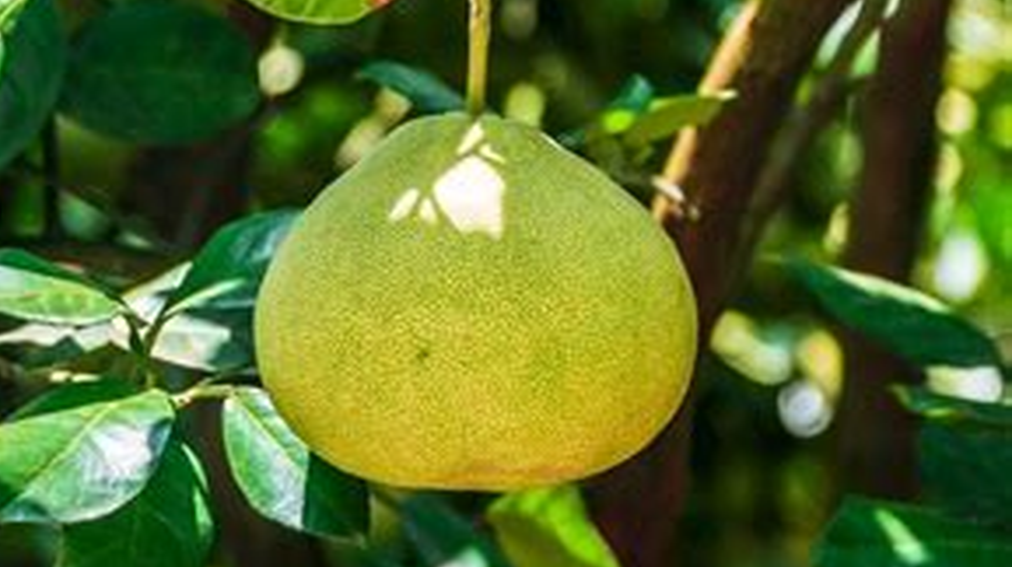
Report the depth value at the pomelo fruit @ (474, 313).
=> 1.42m.
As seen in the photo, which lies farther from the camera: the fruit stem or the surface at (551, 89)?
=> The surface at (551, 89).
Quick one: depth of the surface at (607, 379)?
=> 1.43m.
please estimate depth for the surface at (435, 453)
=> 1.43m.
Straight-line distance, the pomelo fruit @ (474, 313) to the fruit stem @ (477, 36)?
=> 0.11m.
